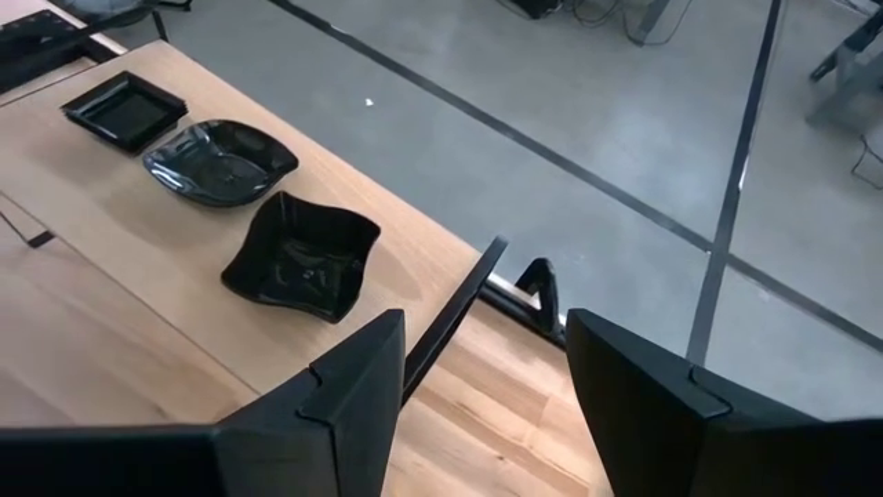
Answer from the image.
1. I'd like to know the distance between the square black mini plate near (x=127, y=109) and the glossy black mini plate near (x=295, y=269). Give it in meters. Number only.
0.203
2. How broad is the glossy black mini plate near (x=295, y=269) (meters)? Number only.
0.086
